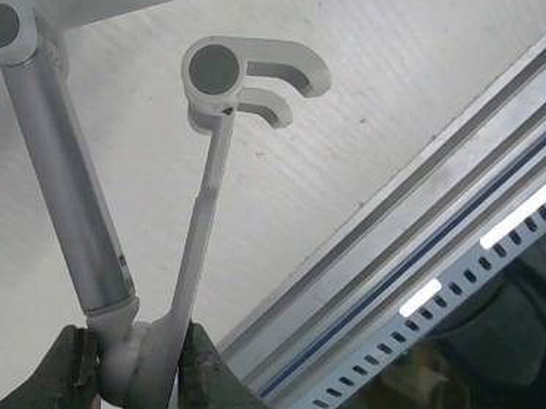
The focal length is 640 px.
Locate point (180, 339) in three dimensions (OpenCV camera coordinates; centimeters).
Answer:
(-1.8, 2.6, 12.2)

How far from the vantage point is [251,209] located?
11.20 inches

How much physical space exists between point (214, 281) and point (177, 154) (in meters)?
0.07

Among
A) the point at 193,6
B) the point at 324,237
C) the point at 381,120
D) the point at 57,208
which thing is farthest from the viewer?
the point at 324,237

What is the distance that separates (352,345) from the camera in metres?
0.38

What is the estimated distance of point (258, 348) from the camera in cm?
34.4

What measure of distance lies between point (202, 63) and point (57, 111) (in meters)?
0.03

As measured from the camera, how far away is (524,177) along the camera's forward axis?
356 mm

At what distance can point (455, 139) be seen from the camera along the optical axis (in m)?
0.32

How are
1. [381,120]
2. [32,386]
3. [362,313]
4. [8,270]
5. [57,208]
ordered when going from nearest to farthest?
[32,386], [57,208], [8,270], [381,120], [362,313]

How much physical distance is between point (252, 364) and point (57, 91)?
0.26 meters

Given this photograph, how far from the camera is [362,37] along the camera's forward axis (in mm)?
260

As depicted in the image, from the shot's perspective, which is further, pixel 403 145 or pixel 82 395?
pixel 403 145

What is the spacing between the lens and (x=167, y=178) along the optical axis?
25.5 cm

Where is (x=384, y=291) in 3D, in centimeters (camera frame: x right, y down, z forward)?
(5.8, 4.7, 35.9)

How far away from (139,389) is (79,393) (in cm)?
3.3

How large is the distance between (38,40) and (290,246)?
0.670 feet

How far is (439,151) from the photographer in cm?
31.6

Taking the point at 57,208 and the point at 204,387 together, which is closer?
the point at 204,387

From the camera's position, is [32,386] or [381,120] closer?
[32,386]

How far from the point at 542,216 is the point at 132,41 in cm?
26.4

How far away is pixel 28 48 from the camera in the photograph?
116 millimetres

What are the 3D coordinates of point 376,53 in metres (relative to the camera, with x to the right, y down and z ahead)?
(0.039, -0.060, 0.268)
